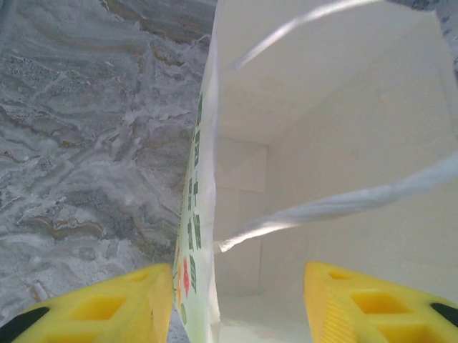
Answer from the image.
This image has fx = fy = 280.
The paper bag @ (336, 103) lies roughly 201 millimetres from the fingertips.
